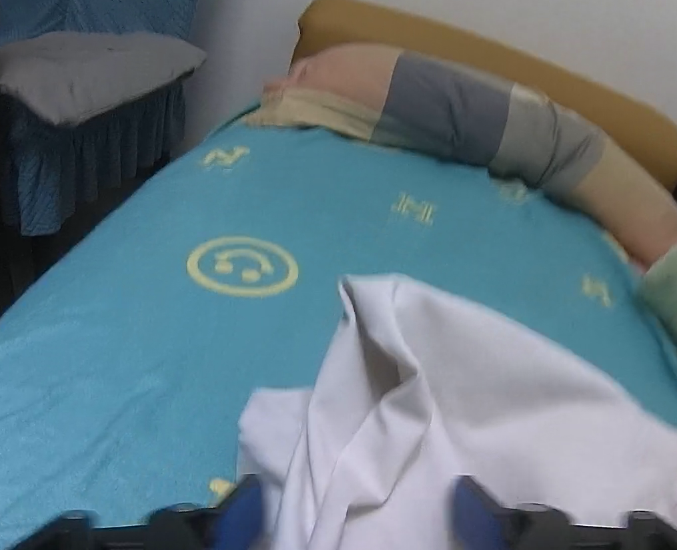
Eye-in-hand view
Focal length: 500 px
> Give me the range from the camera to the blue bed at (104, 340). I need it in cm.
25.5 centimeters
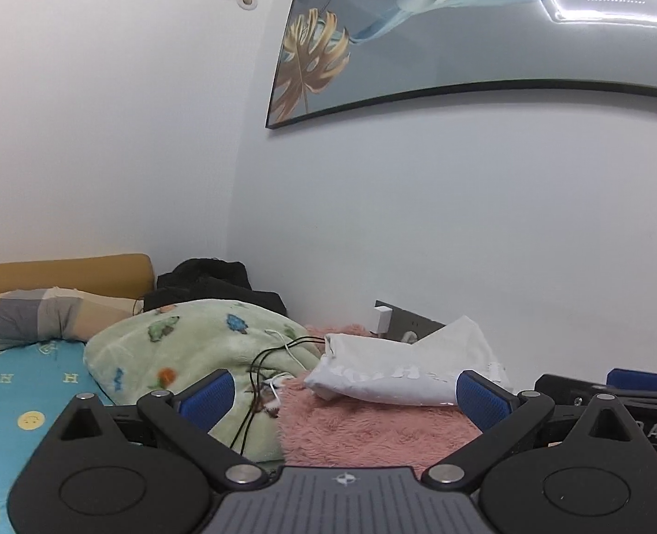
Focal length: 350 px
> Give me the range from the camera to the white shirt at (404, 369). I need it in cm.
45.2 centimeters
